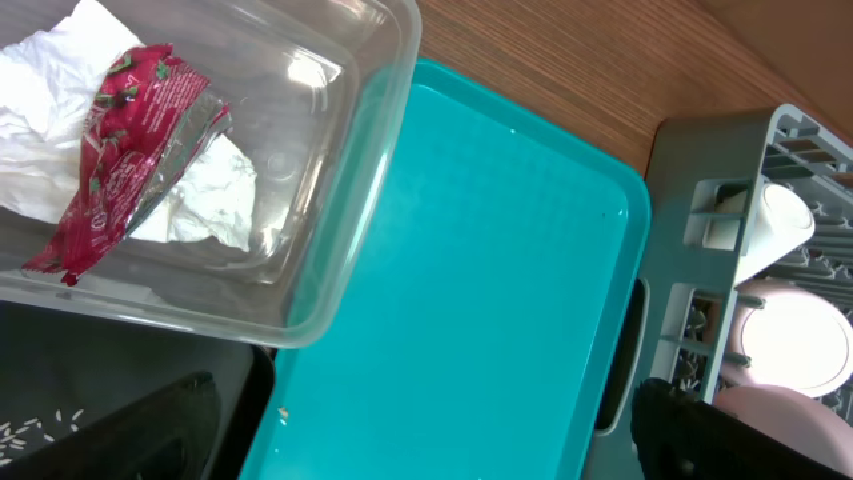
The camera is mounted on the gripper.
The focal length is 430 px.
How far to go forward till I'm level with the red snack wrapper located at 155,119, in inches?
5.7 in.

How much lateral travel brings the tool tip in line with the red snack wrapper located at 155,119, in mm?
134 mm to the left.

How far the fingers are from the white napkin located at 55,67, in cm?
25.5 cm.

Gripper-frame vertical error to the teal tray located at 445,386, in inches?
7.6 in down.

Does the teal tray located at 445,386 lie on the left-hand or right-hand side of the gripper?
Right.

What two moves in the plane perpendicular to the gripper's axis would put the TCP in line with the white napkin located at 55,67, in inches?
7.4 in to the left; 2.2 in up.

